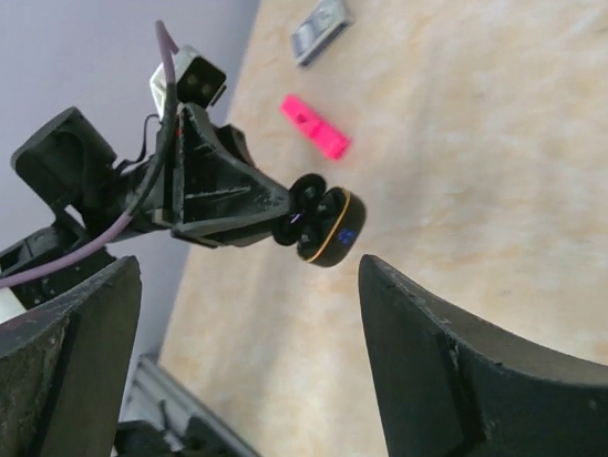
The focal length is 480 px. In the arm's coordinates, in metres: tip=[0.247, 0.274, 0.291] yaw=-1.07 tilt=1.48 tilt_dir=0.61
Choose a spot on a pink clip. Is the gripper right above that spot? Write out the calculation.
Pink clip: pixel (322, 133)
Where the gripper would land: (605, 379)
Error right in the image ≈ -0.191 m
Error up in the image ≈ 0.307 m
Image right, in the arm's axes = (cos(yaw), sin(yaw)) = (cos(-1.07), sin(-1.07)) = (0.480, -0.877)
Image up, in the arm's axes = (-sin(yaw), cos(yaw)) = (0.877, 0.480)
Move = error right · image right + error up · image up = -0.191 · (0.480, -0.877) + 0.307 · (0.877, 0.480) = (0.178, 0.315) m
Goal = tip + move = (0.247, 0.274) + (0.178, 0.315) = (0.425, 0.589) m
Distance to move = √(0.178² + 0.315²) = 0.362 m
Lined up (within 0.02 m)? 0.362 ≥ 0.02, so no
